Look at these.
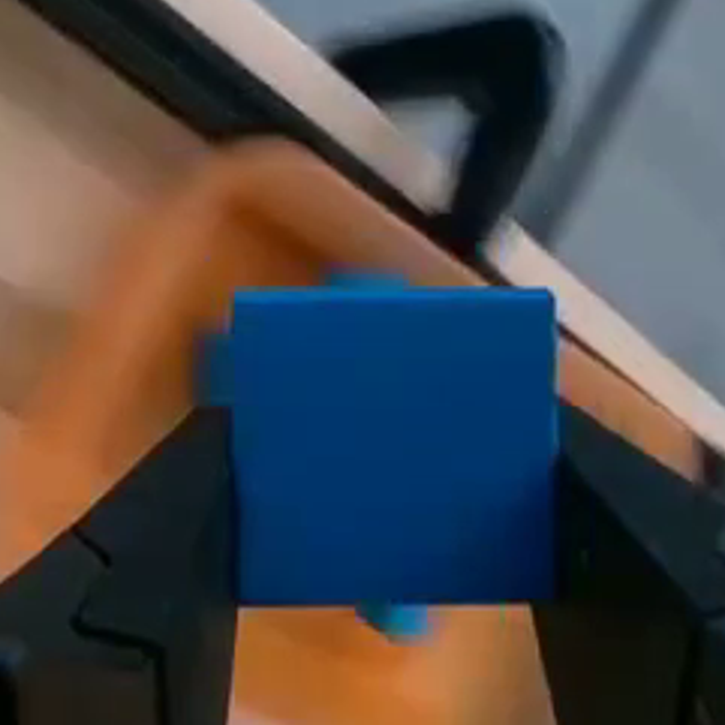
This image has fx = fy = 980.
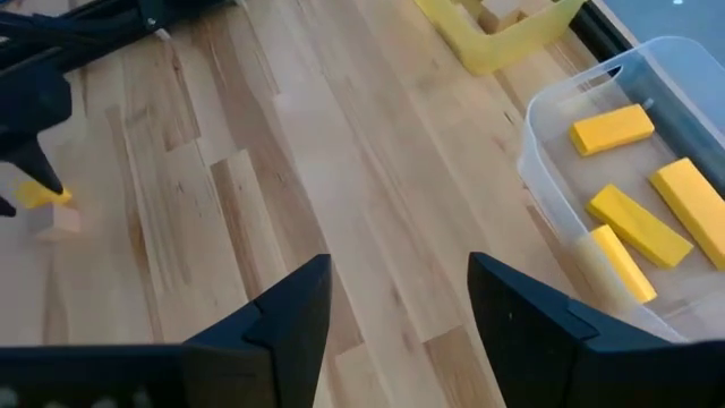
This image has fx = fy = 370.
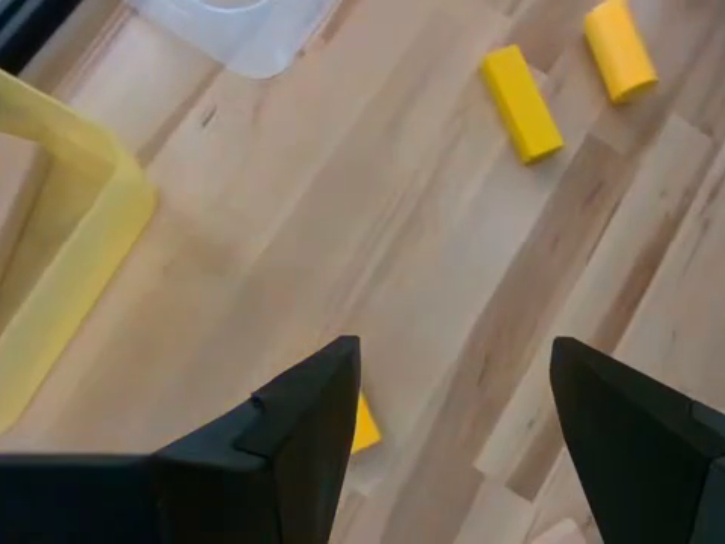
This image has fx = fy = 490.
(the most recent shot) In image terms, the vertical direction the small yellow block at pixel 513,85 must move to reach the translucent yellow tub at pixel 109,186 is down.
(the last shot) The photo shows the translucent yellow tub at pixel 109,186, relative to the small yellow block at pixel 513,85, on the left.
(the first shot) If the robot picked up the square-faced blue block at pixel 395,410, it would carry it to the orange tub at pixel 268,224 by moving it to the left in the frame.
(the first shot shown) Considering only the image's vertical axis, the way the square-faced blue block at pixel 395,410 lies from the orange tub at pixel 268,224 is down.
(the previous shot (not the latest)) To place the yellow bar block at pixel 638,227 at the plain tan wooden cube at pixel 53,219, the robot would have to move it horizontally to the left in the image.
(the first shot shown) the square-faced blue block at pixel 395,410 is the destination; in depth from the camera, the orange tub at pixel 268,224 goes closer
